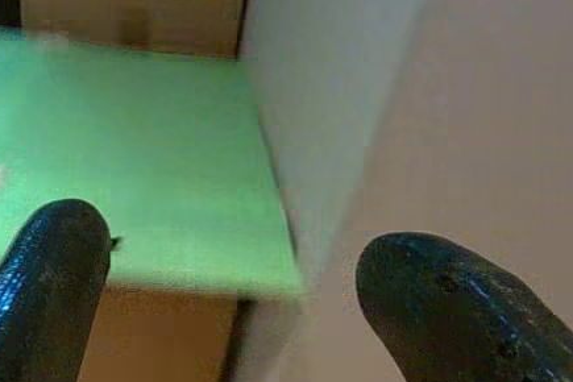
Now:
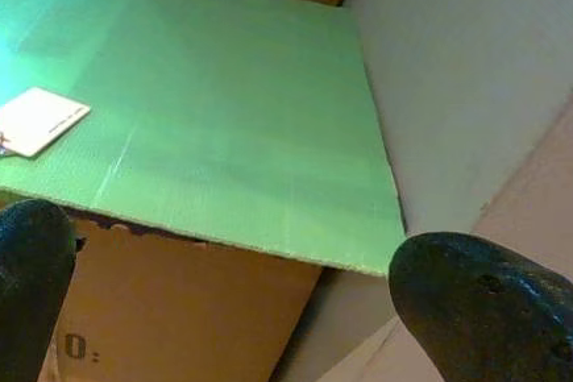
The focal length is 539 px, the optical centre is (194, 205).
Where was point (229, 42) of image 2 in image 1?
[135, 101]
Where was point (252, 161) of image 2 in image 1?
[157, 206]
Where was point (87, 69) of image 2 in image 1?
[2, 137]
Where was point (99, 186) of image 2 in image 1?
hidden
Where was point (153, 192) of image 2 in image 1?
hidden
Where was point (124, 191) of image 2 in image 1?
hidden
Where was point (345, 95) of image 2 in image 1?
[242, 139]
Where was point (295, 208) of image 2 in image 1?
[197, 244]
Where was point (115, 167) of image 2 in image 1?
hidden
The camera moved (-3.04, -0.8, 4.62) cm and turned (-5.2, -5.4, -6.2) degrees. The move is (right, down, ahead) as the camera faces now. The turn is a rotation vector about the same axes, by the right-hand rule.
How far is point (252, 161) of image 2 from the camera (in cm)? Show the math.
Match in image 1: (157, 206)
Lens distortion: small
Corrected for the turn = (157, 206) rotated by (5.2, 5.4, 6.2) degrees = (211, 156)
Shift in x = 211 - 252 = -41 px
Pixels from centre = 211 - 194 = 17 px
Depth = (focal length × move right - pixels from centre × move ahead) / shift = (539 × (-3.04) - 17 × 4.62) / (-41) = (-1638.56 - 78.54) / (-41) = -1717.1 / (-41) = 41.9 cm
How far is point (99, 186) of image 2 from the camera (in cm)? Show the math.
Match in image 1: hidden, so can't triangulate
Depth by eye ≈ 36.3 cm
